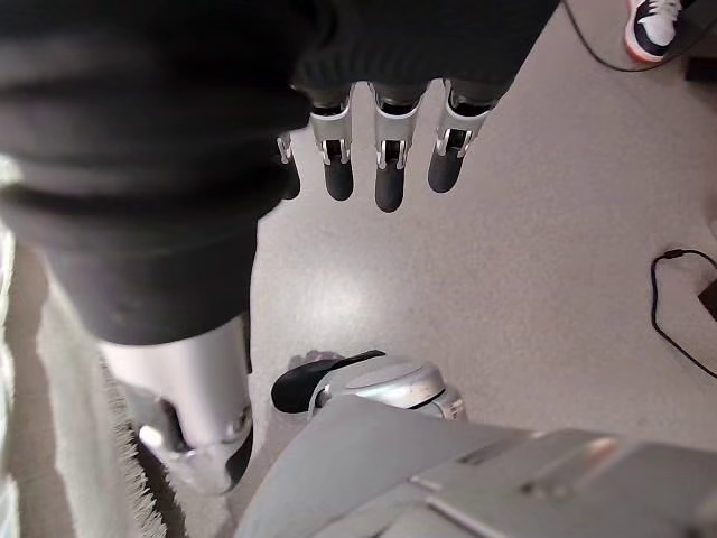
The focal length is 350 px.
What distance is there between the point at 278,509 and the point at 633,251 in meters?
0.749

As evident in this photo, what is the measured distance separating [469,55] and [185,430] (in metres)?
0.142

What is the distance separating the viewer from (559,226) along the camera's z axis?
0.646 metres

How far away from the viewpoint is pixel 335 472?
0.571 feet

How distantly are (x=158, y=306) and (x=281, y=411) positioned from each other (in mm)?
535

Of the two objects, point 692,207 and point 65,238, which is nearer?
point 65,238

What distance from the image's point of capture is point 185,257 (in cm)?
8.5

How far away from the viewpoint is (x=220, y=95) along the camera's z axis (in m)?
0.065

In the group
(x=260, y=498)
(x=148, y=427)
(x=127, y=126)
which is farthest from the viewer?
(x=260, y=498)

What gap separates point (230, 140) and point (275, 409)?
0.591 m

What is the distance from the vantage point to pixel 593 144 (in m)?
0.665

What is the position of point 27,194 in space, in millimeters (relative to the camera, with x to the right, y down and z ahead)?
(-62, -18, 70)

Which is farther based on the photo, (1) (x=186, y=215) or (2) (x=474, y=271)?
(2) (x=474, y=271)

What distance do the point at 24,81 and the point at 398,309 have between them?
23.56 inches

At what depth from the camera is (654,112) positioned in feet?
2.198

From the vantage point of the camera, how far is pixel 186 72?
61 mm

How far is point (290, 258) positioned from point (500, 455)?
0.534 meters

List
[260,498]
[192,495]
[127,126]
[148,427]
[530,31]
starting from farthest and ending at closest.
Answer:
[192,495], [260,498], [148,427], [530,31], [127,126]

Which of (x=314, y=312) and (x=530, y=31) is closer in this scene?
(x=530, y=31)

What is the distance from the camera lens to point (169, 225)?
0.076 meters

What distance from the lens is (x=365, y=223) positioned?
64.9cm

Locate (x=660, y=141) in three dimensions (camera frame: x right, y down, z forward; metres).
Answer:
(0.601, -0.272, 0.662)

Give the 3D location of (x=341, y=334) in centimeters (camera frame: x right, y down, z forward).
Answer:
(-0.1, 8.6, 62.6)
